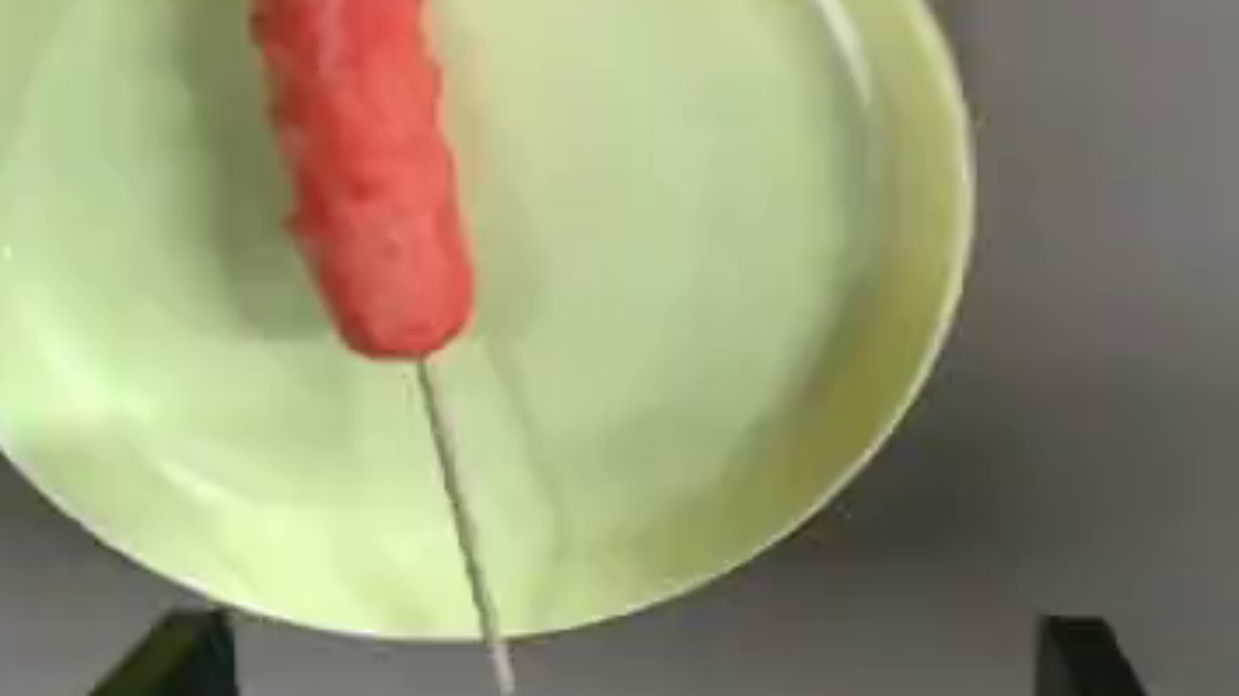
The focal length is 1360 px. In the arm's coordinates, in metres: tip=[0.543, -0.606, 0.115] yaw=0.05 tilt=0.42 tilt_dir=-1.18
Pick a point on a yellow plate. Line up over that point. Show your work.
Yellow plate: at (673, 183)
Going straight down, the gripper lands at: (589, 165)
Offset right in the picture ≈ 0.016 m
Offset up in the picture ≈ -0.005 m
Picture right, in the arm's axes = (cos(yaw), sin(yaw)) = (cos(0.05), sin(0.05)) = (0.999, 0.050)
Picture up, in the arm's axes = (-sin(yaw), cos(yaw)) = (-0.050, 0.999)
Move = offset right · picture right + offset up · picture up = 0.016 · (0.999, 0.050) + (-0.005) · (-0.050, 0.999) = (0.016, -0.004) m
Target = tip + move = (0.543, -0.606) + (0.016, -0.004) = (0.559, -0.610) m
Length of the move = √(0.016² + (-0.004)²) = 0.016 m
Already lined up (within 0.02 m)? 0.016 < 0.02, so yes
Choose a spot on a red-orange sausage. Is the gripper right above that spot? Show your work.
Red-orange sausage: at (358, 64)
Going straight down, the gripper lands at: (589, 165)
Offset right in the picture ≈ -0.035 m
Offset up in the picture ≈ 0.035 m
Picture right, in the arm's axes = (cos(yaw), sin(yaw)) = (cos(0.05), sin(0.05)) = (0.999, 0.050)
Picture up, in the arm's axes = (-sin(yaw), cos(yaw)) = (-0.050, 0.999)
Move = offset right · picture right + offset up · picture up = -0.035 · (0.999, 0.050) + 0.035 · (-0.050, 0.999) = (-0.037, 0.033) m
Target = tip + move = (0.543, -0.606) + (-0.037, 0.033) = (0.506, -0.573) m
Length of the move = √((-0.037)² + 0.033²) = 0.050 m
Lined up (within 0.02 m)? 0.050 ≥ 0.02, so no
